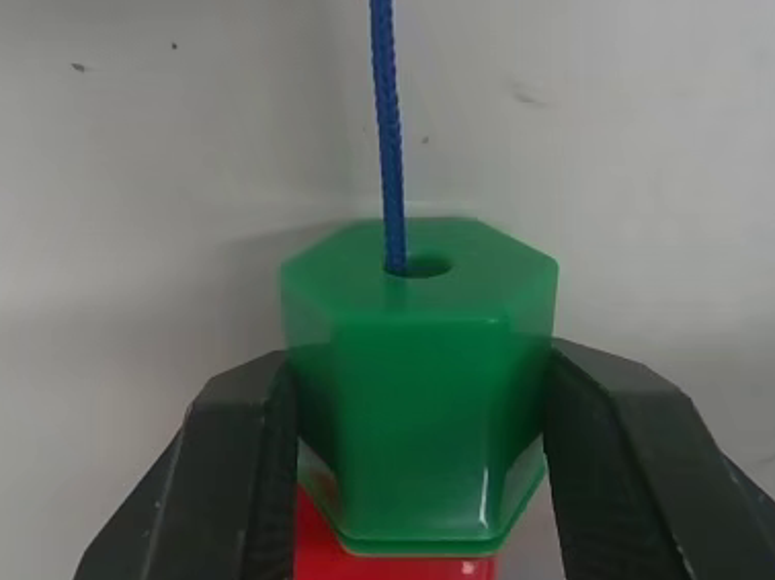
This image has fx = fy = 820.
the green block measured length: 3.8 centimeters.
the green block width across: 2.7 centimeters.
